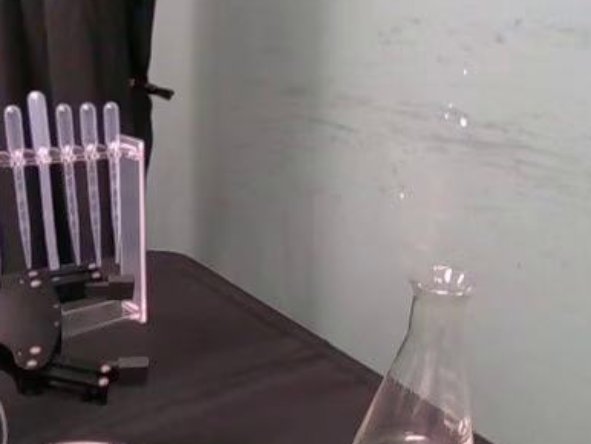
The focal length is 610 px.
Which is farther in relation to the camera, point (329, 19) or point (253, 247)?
point (253, 247)

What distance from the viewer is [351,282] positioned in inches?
38.85

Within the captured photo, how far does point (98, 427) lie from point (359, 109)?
627 millimetres

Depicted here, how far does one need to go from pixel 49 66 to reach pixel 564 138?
694 mm

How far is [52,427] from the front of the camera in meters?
0.446

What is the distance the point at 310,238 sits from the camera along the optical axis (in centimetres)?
105.8

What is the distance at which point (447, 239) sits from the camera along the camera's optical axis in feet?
2.697

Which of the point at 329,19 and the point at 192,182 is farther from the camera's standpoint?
the point at 192,182

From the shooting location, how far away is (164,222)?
1512mm

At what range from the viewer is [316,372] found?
0.553 meters

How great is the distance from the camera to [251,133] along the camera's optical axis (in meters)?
1.156

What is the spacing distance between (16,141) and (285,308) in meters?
0.708

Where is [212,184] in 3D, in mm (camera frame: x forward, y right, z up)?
(1304, -182, 80)

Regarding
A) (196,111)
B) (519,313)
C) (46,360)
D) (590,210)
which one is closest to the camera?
(46,360)

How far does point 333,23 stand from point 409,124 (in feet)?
0.712

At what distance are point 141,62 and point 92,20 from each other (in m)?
0.304

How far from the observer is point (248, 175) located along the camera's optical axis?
1184 millimetres

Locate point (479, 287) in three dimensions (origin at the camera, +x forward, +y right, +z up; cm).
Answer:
(79.0, 23.4, -8.5)

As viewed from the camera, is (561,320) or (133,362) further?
(561,320)

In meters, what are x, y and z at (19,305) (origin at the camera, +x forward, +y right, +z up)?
(0.361, -0.174, -0.052)

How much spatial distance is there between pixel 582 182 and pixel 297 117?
49.6 cm

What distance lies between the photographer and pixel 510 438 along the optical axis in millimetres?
777

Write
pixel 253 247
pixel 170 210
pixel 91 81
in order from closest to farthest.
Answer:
pixel 91 81 < pixel 253 247 < pixel 170 210
